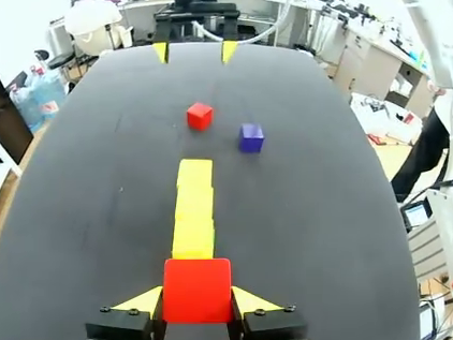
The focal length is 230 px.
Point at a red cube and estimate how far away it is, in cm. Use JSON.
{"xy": [198, 289], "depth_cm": 9.8}
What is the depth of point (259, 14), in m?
1.867
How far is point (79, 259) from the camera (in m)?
0.259
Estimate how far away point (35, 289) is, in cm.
23.6
